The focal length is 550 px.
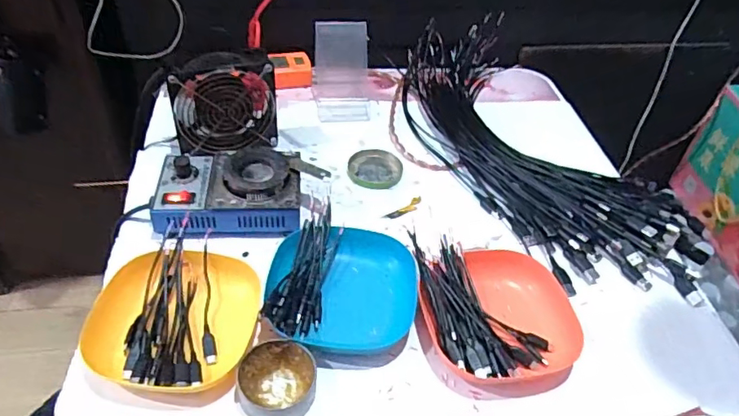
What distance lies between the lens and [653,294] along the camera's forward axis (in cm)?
56.7

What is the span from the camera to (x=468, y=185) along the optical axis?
26.10 inches

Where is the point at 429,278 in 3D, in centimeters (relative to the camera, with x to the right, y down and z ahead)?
(5.7, 6.7, 51.9)

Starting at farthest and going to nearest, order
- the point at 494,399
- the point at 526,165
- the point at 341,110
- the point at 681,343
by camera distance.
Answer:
1. the point at 341,110
2. the point at 526,165
3. the point at 681,343
4. the point at 494,399

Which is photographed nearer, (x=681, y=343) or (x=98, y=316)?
(x=98, y=316)

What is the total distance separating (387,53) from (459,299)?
1.483 ft

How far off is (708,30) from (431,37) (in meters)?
0.449

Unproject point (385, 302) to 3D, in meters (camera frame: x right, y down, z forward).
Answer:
(0.016, 0.091, 0.530)

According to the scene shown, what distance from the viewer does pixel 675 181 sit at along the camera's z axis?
3.640 ft

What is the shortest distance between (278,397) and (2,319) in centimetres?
84.8

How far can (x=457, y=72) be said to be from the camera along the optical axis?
83.0 centimetres

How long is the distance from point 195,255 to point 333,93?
13.79 inches

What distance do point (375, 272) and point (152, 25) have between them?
1.555 ft

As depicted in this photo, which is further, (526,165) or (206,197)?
(526,165)

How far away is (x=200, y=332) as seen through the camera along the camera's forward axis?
0.489 m

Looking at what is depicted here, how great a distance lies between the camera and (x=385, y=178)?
0.669 metres

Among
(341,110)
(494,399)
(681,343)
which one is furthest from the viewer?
(341,110)

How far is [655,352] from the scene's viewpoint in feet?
1.703

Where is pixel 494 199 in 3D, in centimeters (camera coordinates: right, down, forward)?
(14.7, -1.0, 64.6)

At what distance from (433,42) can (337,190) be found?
1.049 ft

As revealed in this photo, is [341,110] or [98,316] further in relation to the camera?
[341,110]

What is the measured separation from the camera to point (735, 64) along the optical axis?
3.072 feet

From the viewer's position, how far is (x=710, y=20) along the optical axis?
2.830ft
